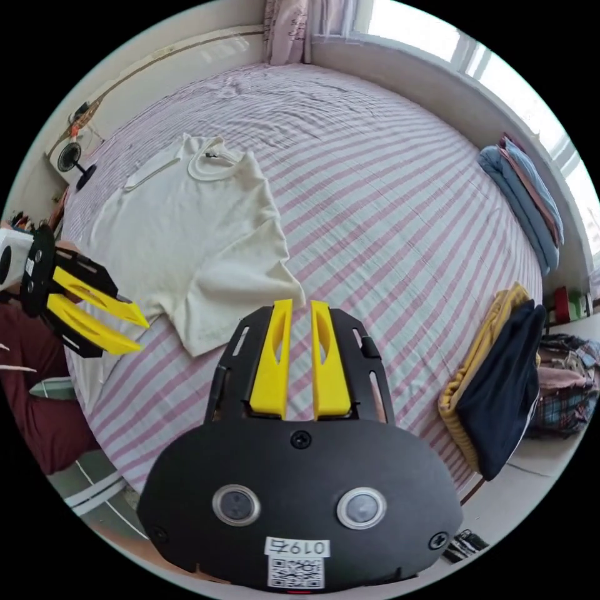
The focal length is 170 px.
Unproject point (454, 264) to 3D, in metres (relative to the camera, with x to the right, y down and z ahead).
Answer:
(0.292, -0.075, 0.253)

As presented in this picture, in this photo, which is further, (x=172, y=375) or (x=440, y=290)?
(x=440, y=290)

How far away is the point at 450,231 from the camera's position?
0.27 metres

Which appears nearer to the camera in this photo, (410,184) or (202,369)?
(202,369)

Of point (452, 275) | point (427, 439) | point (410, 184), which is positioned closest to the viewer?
point (427, 439)

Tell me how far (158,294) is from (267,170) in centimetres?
29.5

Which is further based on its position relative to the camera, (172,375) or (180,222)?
(180,222)

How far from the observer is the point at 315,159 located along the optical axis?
28.0 cm

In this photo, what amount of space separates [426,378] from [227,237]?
37.2cm

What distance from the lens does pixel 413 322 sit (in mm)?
229

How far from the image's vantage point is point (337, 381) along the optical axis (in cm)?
6.8

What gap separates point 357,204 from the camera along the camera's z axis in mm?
263

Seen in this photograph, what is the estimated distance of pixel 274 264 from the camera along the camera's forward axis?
0.24m

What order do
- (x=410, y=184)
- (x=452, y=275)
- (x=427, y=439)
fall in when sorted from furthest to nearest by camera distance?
(x=410, y=184) > (x=452, y=275) > (x=427, y=439)

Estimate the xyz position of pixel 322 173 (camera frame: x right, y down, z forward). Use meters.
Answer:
(0.038, -0.243, 0.273)

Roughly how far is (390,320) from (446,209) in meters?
0.31

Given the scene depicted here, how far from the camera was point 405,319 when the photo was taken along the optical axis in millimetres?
229

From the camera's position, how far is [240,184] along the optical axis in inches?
9.98

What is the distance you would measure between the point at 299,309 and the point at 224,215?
0.638 feet

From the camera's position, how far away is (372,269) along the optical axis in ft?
0.80

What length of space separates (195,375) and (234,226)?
0.23 m

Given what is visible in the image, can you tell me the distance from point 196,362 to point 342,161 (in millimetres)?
443

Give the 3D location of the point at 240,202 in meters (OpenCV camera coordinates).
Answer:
(-0.100, -0.165, 0.249)
